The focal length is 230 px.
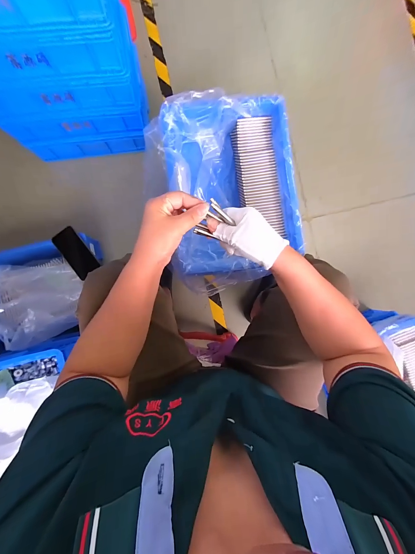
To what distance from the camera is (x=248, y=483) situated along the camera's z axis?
194mm

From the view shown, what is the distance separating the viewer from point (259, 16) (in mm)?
795

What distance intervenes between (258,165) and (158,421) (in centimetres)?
60.5

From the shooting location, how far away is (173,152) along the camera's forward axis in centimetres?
54.1

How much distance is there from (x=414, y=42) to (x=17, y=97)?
1393mm

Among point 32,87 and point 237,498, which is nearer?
point 237,498

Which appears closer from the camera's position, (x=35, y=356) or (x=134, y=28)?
(x=35, y=356)

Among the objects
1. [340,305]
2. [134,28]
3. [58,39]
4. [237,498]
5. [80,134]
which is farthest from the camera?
[134,28]

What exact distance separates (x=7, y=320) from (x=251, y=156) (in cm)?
73.2

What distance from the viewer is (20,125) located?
2.120ft

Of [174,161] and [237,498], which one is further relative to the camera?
[174,161]

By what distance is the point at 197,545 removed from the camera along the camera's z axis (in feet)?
0.484

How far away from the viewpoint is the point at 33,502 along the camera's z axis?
0.538 feet

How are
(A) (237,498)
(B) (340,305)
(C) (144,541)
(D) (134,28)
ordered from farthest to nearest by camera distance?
(D) (134,28) → (B) (340,305) → (A) (237,498) → (C) (144,541)

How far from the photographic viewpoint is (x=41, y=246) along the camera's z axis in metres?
0.743

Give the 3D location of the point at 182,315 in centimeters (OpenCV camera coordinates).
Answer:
(-9.0, 14.1, 83.1)

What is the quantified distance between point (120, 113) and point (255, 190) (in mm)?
460

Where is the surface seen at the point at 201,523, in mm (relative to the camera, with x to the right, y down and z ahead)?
(-5, 173, 160)

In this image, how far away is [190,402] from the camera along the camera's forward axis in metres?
0.266

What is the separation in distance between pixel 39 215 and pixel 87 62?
47.0 cm

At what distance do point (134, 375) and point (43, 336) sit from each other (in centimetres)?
38.3

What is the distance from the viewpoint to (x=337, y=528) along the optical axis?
0.488ft

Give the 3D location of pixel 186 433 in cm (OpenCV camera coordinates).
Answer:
(-1.8, 13.7, 20.0)
